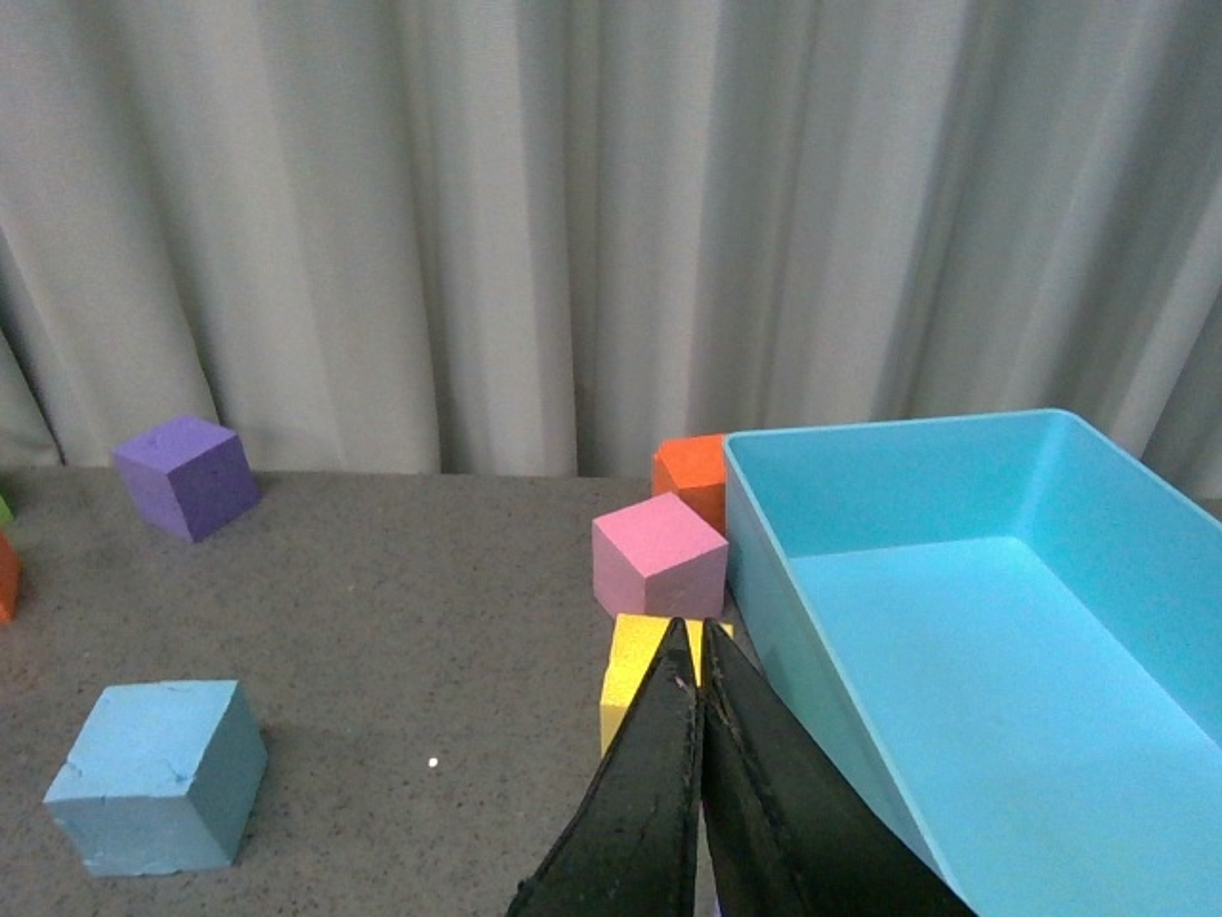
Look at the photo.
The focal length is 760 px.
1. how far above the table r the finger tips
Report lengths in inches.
10.4 inches.
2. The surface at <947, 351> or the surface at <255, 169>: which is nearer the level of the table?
The surface at <947, 351>.
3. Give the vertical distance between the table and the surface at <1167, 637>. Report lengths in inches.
1.1 inches.
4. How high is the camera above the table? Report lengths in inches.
13.2 inches.
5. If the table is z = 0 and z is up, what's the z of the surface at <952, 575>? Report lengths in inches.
0.0 inches.
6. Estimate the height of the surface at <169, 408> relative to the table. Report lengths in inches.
2.4 inches.
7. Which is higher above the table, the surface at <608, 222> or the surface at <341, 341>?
The surface at <608, 222>.
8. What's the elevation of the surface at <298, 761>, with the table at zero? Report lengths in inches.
0.0 inches.
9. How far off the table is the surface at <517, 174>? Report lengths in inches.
9.1 inches.
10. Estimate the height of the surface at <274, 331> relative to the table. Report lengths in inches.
4.7 inches.
